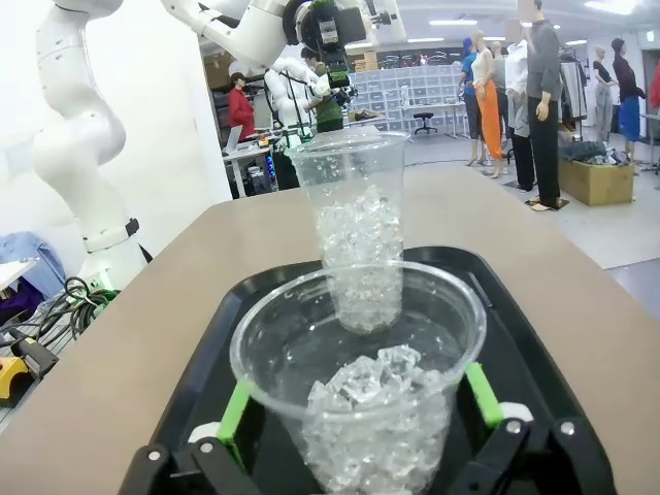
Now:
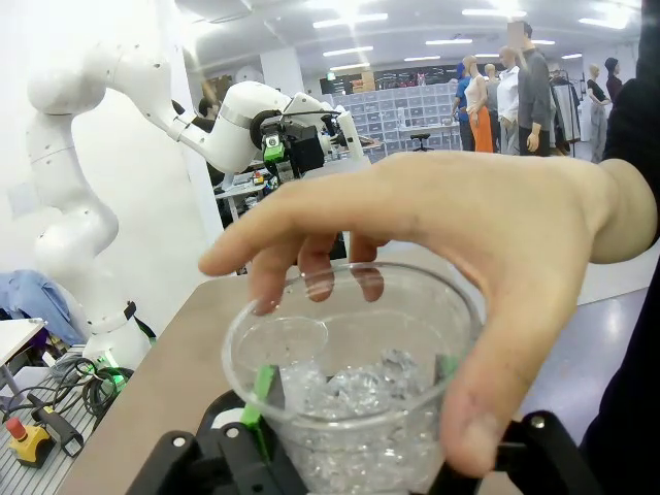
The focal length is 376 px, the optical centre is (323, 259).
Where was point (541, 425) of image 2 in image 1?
on the gripper
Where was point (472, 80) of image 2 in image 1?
[479, 55]
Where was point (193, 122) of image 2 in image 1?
[218, 18]
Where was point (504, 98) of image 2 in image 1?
[513, 70]
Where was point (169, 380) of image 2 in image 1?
[177, 278]
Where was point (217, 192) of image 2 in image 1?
[221, 151]
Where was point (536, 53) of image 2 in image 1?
[546, 24]
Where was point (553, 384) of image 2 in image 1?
hidden
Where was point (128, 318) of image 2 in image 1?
[129, 234]
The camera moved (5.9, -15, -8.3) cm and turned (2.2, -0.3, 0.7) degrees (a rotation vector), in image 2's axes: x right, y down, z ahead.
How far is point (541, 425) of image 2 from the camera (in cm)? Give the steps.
Match in image 1: it moves with the camera, so can't triangulate
Depth ≈ 8.9 cm
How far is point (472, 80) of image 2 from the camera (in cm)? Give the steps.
Match in image 1: (479, 55)
Lens distortion: too large to triangulate
Depth ≈ 348.6 cm
